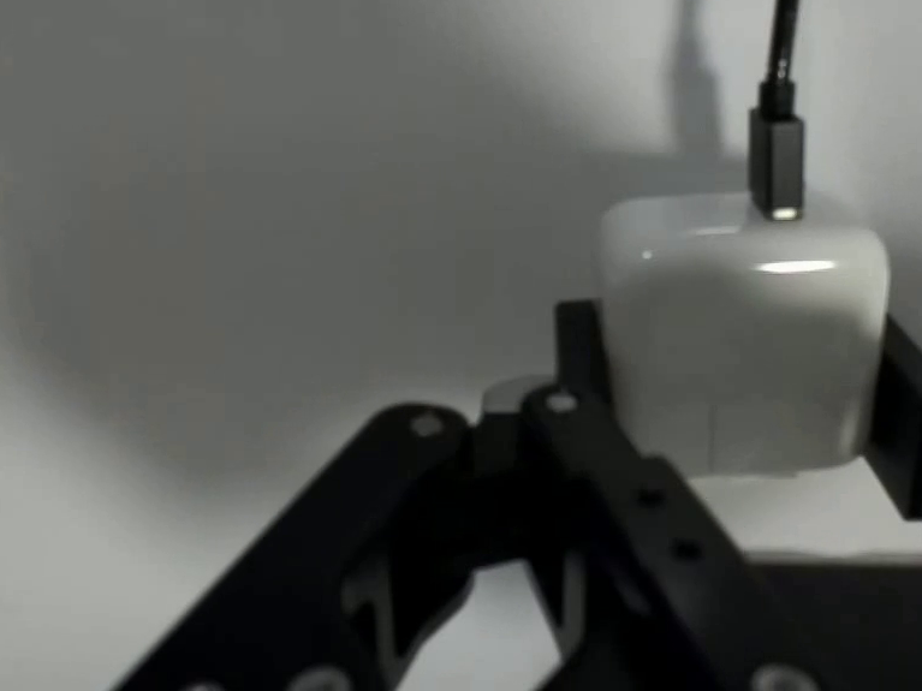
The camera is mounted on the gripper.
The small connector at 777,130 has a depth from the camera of 14.4 cm.
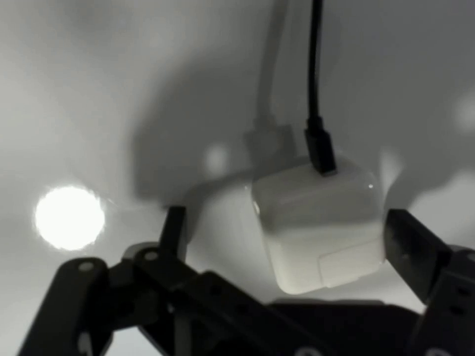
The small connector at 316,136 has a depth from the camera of 13.0 cm.
